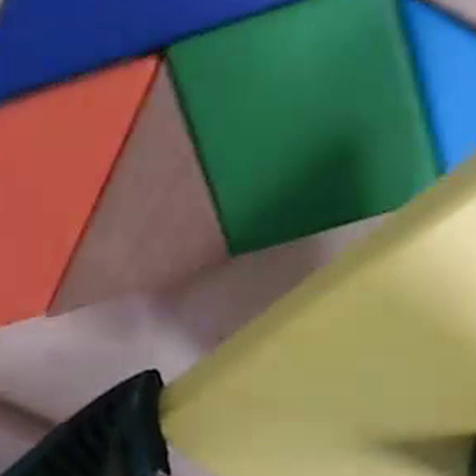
**Question:** What's the minimum gripper opening that fits around the green square at (300, 94) (mm)? Leave out the unit.
**Answer:** 35

**Question:** What's the spatial distance between the green square at (300, 94) and the yellow triangle at (336, 413) (mm)? Leave out the unit.
**Answer:** 50

